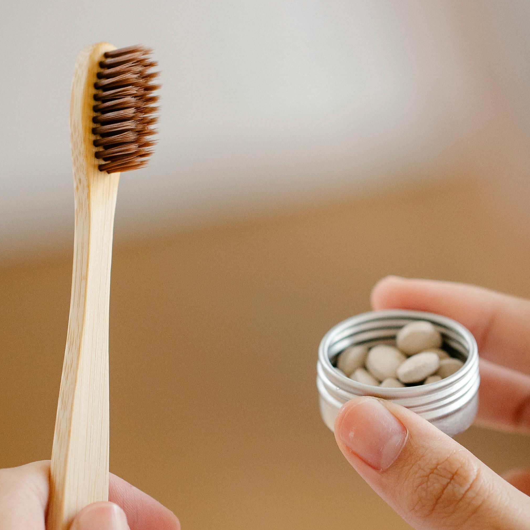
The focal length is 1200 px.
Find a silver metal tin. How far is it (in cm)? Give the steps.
Pixel: (415, 396)
Opposite edges: (318, 353), (477, 385)
Apparent size = √((477 - 318)² + (385 - 353)²) = 162 px
Real size ≈ 3.7 cm
Distance from the camera = focal length × real size / apparent size = 1200 × 3.7 / 162 = 27.4 cm
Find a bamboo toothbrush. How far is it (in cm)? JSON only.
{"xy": [86, 357], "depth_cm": 25.7}
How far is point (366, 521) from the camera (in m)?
0.390
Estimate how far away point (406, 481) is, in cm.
24.3
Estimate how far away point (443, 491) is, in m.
0.237
